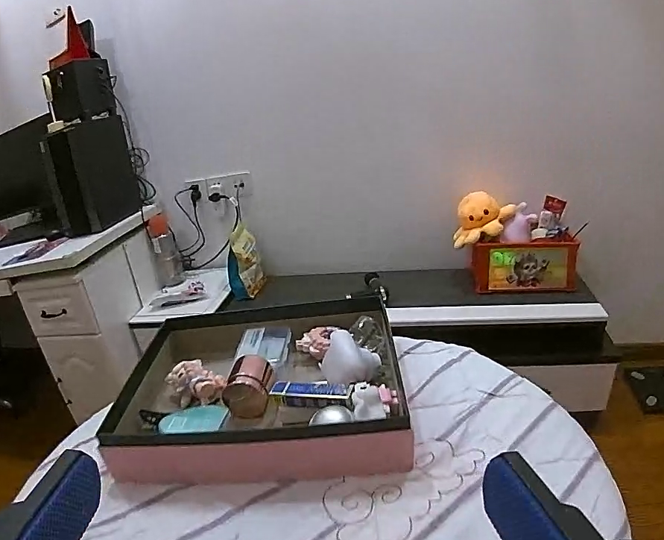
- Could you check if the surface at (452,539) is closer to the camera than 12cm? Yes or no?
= No.
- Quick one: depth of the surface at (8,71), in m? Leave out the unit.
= 1.525
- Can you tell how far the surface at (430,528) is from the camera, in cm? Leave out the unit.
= 30.1
